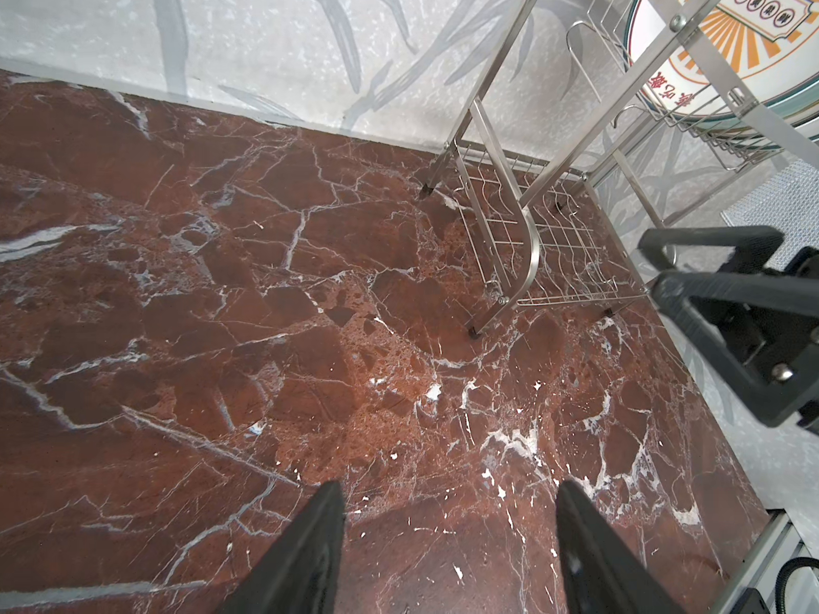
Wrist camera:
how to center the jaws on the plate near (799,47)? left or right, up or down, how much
Right 27.5cm / up 13.6cm.
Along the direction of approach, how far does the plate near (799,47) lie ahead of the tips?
26.8cm.
